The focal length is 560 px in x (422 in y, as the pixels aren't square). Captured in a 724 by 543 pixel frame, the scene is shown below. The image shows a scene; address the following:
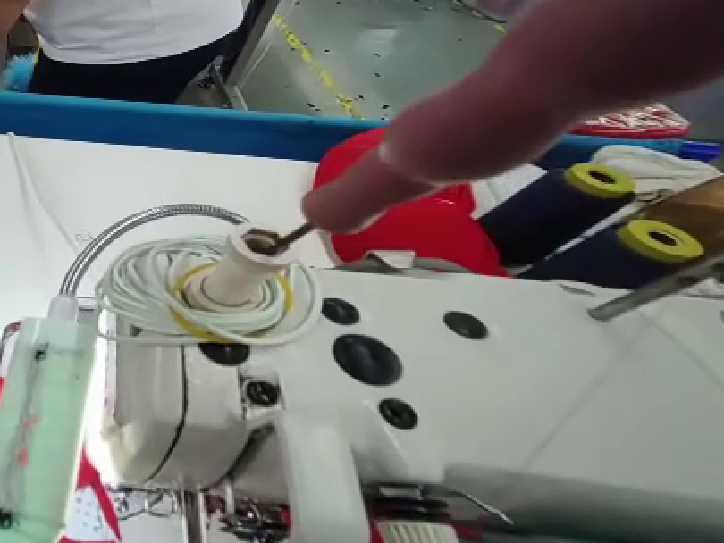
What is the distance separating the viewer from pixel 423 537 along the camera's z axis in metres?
0.17

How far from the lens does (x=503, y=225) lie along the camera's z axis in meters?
0.55

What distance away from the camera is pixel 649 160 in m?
0.73

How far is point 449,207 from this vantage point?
1.651ft

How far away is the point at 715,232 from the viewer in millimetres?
645

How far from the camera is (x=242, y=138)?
659mm

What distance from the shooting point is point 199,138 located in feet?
2.12

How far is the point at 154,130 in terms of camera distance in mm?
617

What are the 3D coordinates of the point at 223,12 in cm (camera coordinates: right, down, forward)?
(-12.0, -41.2, 66.9)

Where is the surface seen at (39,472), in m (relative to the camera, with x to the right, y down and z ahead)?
(-0.081, 0.078, 0.160)

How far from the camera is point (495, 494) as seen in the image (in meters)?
0.19
